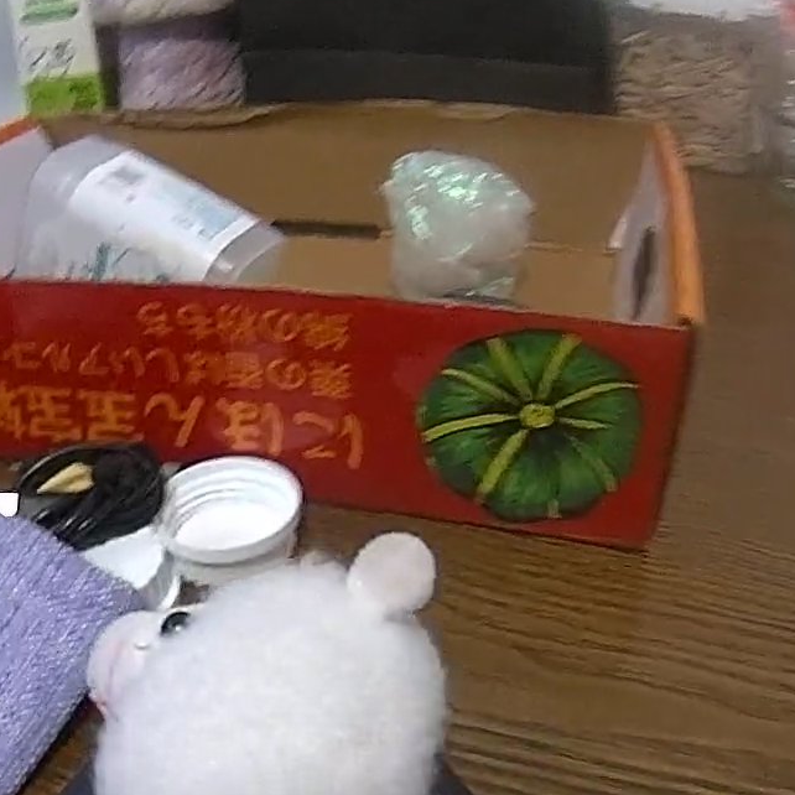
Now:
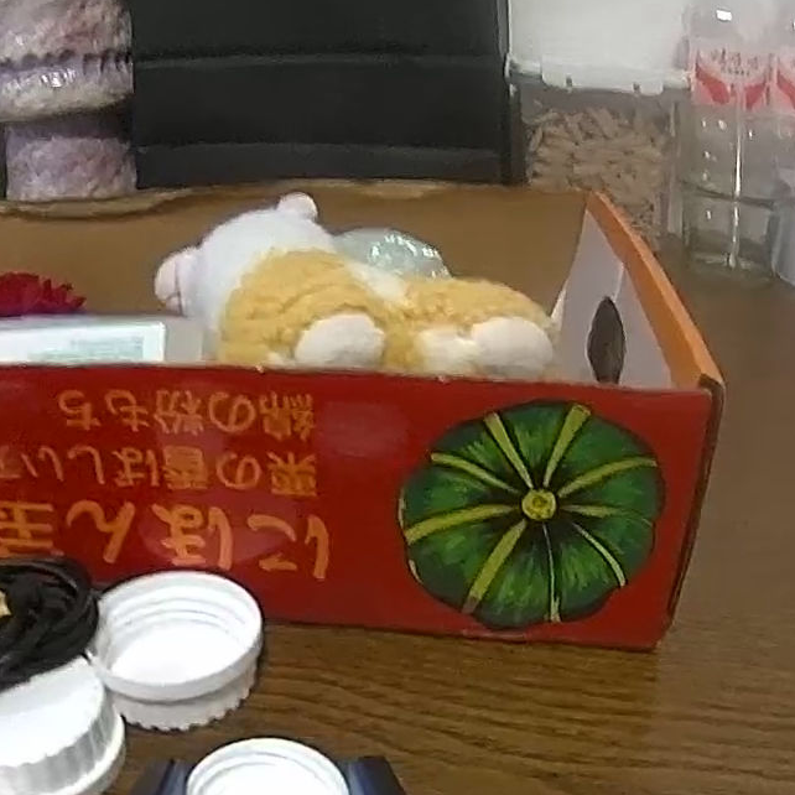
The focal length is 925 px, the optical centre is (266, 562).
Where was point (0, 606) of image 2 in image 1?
[86, 480]
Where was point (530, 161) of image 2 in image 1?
[619, 79]
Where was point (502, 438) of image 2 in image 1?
[504, 358]
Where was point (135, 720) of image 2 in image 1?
[190, 578]
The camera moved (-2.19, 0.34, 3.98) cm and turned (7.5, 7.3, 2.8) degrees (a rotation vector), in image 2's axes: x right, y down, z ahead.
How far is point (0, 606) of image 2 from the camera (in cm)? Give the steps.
Same point in image 1: (86, 480)
Lens distortion: too large to triangulate
Depth by eye ~ 21.9 cm
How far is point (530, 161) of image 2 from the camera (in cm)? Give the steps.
Same point in image 1: (619, 79)
Lens distortion: too large to triangulate
Depth by eye ~ 54.1 cm
